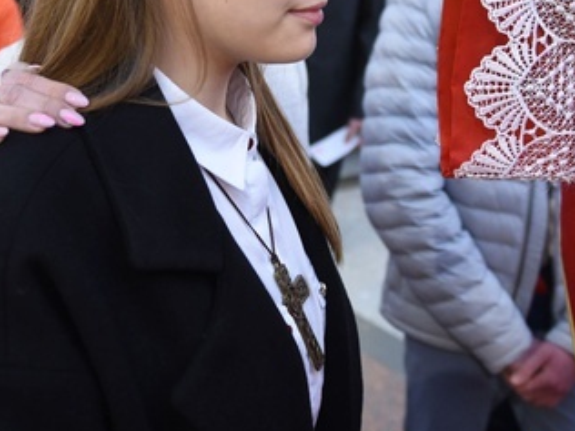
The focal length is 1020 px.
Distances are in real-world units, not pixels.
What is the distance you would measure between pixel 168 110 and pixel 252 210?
8.9 inches

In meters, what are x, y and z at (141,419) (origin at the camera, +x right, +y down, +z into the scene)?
(-0.17, 0.24, 1.21)

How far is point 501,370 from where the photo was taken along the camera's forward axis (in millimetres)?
2250

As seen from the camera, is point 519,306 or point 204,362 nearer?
point 204,362

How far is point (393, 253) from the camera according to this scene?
2.33 metres

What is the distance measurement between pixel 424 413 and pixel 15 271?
152 cm

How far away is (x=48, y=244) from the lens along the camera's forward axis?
1148mm

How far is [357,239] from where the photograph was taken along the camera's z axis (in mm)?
5472

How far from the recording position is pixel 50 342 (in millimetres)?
1161

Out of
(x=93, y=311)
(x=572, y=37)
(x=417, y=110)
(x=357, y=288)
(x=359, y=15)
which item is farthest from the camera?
(x=357, y=288)

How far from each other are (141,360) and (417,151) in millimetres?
1189

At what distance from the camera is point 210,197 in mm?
1282

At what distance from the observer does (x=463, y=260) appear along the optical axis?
7.29 feet

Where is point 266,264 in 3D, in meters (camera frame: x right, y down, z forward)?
(-0.03, 0.07, 1.44)

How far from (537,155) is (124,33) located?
1.99 feet

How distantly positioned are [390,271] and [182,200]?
59.9 inches

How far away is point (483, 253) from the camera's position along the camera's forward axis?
7.61ft

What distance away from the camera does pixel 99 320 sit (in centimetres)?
118

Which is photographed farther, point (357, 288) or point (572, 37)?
point (357, 288)

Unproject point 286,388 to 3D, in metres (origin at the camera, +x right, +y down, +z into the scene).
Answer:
(0.00, 0.22, 1.31)

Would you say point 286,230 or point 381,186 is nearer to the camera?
point 286,230

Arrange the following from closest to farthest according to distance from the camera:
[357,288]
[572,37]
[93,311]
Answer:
[93,311], [572,37], [357,288]

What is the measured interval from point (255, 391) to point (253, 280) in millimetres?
135
